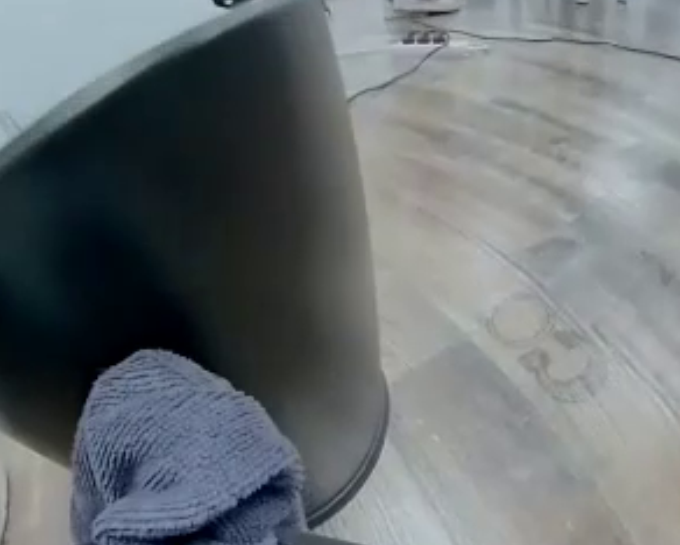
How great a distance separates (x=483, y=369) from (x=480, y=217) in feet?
0.638

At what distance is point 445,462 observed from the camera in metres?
0.229

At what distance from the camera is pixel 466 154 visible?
1.719 ft

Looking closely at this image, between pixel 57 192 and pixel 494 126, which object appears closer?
pixel 57 192

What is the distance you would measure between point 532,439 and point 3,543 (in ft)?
1.604

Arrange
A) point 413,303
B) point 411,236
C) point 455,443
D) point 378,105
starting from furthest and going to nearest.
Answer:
point 378,105
point 411,236
point 413,303
point 455,443

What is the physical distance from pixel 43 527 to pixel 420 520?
336 millimetres

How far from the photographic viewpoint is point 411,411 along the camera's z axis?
10.25 inches

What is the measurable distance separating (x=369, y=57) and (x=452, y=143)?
0.653 metres

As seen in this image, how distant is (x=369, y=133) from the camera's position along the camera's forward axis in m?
0.628

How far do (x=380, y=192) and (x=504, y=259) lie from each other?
183 millimetres

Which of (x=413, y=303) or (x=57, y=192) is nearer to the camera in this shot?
(x=57, y=192)

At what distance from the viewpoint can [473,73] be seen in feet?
2.602

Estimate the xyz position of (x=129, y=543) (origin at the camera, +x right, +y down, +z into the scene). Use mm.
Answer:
(-45, 63, 55)

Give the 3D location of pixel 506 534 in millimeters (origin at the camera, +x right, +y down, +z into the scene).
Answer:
(118, 152, 190)

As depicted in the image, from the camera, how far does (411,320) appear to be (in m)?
0.324

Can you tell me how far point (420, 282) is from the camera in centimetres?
35.6

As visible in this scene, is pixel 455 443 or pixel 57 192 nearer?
pixel 57 192

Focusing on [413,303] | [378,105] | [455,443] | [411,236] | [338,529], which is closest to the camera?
[338,529]

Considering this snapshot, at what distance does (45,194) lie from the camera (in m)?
0.052

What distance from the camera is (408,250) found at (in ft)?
1.285

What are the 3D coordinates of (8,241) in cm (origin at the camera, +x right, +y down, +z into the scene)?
(-6.1, -1.0, 4.8)

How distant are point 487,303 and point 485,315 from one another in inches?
0.54
